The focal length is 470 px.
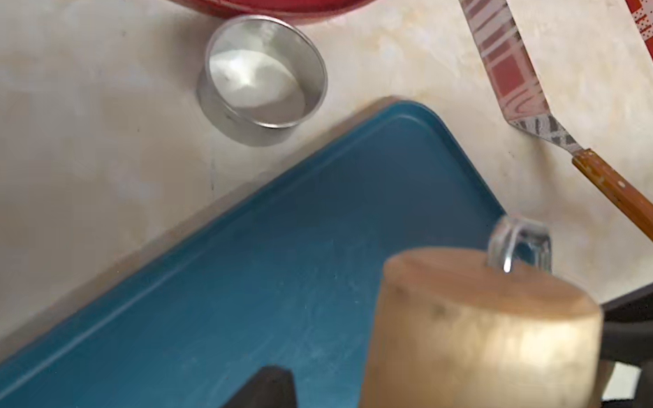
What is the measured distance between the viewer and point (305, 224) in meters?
0.31

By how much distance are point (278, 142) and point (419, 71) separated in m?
0.14

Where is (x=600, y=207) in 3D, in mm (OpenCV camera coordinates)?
(275, 8, 431)

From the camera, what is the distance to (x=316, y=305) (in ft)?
0.98

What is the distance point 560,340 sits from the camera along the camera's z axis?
0.08 m

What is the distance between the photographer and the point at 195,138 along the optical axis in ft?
1.00

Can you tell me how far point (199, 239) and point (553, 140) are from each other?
327 millimetres

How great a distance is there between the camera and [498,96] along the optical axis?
415 mm

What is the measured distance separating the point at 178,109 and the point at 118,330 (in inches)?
4.46

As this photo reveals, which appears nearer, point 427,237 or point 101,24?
point 101,24

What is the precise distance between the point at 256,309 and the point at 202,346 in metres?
0.03

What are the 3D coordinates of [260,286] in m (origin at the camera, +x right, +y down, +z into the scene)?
(-0.032, 0.041, 0.292)

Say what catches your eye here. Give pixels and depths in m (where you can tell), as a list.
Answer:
- small metal ring [262,80]
- drum [473,367]
- metal spatula [515,77]: 0.433 m

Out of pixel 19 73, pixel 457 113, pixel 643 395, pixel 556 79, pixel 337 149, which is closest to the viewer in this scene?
pixel 643 395

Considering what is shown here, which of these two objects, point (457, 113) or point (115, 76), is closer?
point (115, 76)

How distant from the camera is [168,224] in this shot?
11.35 inches

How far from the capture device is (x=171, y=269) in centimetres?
27.9

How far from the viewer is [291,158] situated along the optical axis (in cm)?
32.4
